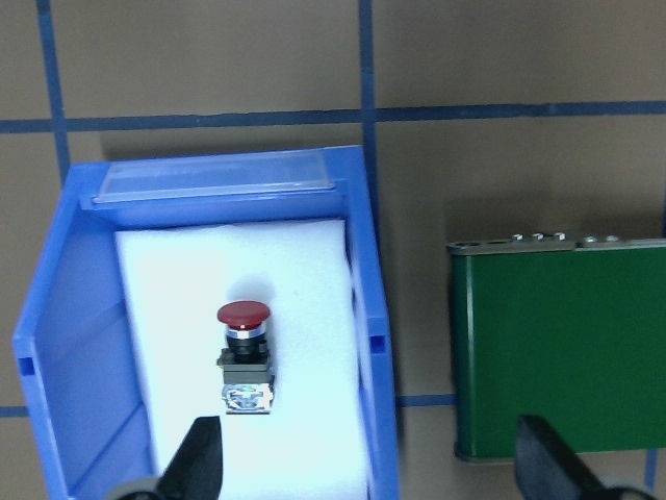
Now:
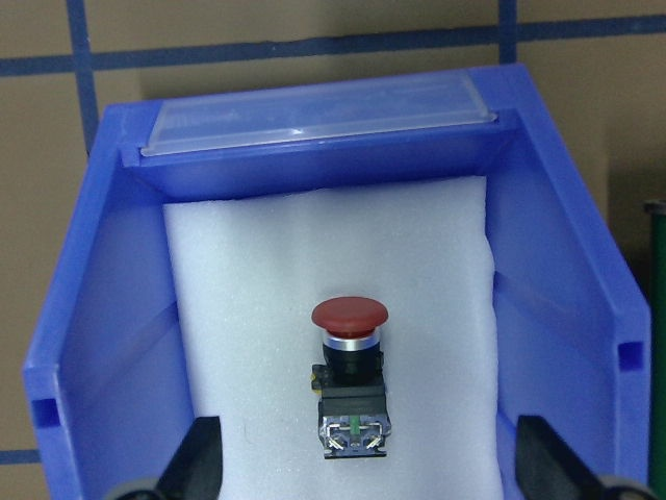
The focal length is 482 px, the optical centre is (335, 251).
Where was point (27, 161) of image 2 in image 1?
[18, 195]
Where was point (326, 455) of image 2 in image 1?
[227, 412]
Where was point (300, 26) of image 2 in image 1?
[218, 105]
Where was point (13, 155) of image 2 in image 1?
[7, 190]
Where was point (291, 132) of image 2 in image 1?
[198, 191]
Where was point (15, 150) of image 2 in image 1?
[8, 186]
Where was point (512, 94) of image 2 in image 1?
[348, 169]
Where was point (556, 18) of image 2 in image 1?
[403, 104]
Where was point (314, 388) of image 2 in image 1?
[218, 364]
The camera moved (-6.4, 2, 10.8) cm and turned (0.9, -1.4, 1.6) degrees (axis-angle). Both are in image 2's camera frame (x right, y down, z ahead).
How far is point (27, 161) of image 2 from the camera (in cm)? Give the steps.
Match in image 1: (18, 195)
Lens distortion: small
Without the rotation = (18, 195) rotated by (-0.9, 1.4, -1.6) degrees = (34, 212)
Disparity in y = 212 - 161 = 51 px
Pixels from centre = 212 - 251 = -39 px
Depth = (focal length * move down - pixels from centre * move ahead) / disparity = (482 * 2 - (-39) * 10.8) / 51 = (964 - (-421.2)) / 51 = 1385.2 / 51 = 27.2 cm
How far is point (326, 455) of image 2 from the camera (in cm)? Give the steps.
Match in image 1: (227, 412)
Lens distortion: small
Without the rotation = (227, 412) rotated by (-0.9, 1.4, -1.6) degrees = (243, 422)
Disparity in x = 243 - 326 = -83 px
Pixels from centre = 243 - 335 = -92 px
Depth = (focal length * move right - pixels from centre * move ahead) / disparity = (482 * (-6.4) - (-92) * 10.8) / (-83) = (-3084.8 - (-993.6)) / (-83) = -2091.2 / (-83) = 25.2 cm
